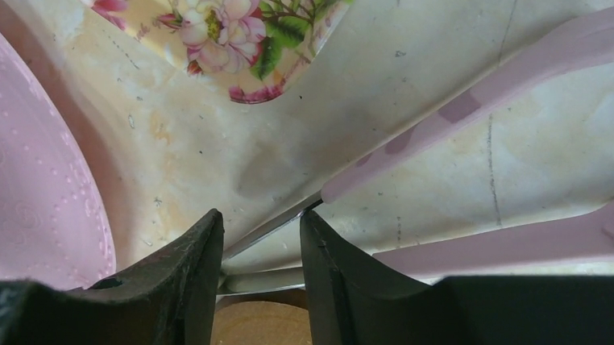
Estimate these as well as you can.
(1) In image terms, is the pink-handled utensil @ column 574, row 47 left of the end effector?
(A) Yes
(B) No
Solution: (B) No
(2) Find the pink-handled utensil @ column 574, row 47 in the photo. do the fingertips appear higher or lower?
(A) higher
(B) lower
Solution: (B) lower
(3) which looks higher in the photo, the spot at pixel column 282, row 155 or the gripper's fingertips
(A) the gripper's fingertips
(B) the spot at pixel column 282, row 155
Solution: (B) the spot at pixel column 282, row 155
